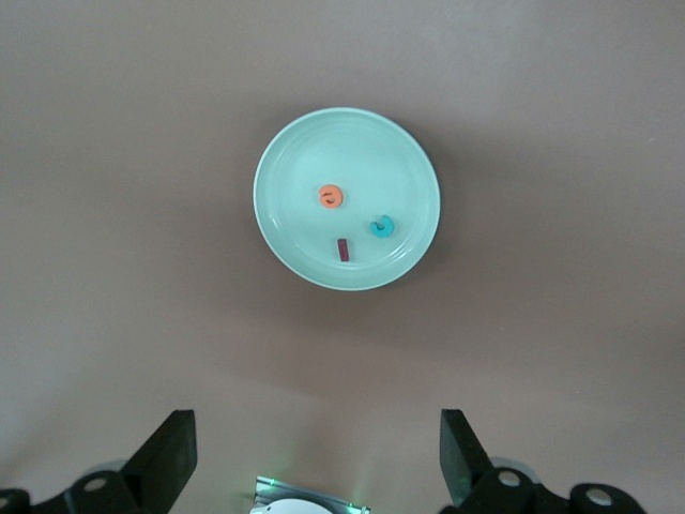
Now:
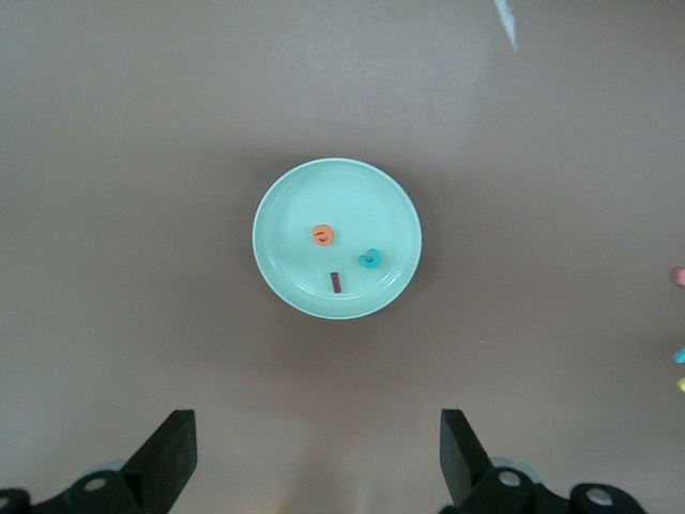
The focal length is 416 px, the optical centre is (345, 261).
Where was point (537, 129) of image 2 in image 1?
[593, 83]
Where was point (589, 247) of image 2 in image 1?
[640, 231]
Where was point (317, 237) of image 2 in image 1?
[324, 198]
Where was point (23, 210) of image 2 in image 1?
[23, 150]
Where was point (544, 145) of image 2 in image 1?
[598, 103]
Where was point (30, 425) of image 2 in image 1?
[41, 366]
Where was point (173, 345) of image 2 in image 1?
[174, 301]
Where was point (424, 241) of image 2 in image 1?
[442, 211]
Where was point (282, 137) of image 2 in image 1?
[290, 81]
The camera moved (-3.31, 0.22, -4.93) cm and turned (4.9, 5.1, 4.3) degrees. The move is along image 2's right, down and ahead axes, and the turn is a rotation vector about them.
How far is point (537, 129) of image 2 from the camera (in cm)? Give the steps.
Match in image 1: (593, 83)
Lens distortion: small
With the camera's turn undone = (593, 83) rotated by (-4.9, -5.1, -4.3) degrees = (527, 115)
Shift in y = 115 - 129 = -14 px
Pixels from centre = 115 - 261 = -146 px
Depth = (focal length * move down - pixels from centre * move ahead) / shift = (416 * 0.22 - (-146) * (-4.93)) / (-14) = (91.52 - 719.78) / (-14) = -628.26 / (-14) = 44.9 cm
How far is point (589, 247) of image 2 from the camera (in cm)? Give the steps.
Match in image 1: (640, 231)
Lens distortion: small
With the camera's turn undone = (640, 231) rotated by (-4.9, -5.1, -4.3) degrees = (585, 248)
Shift in x = 585 - 589 = -4 px, too small to triangulate
Estimated depth: about 50.1 cm
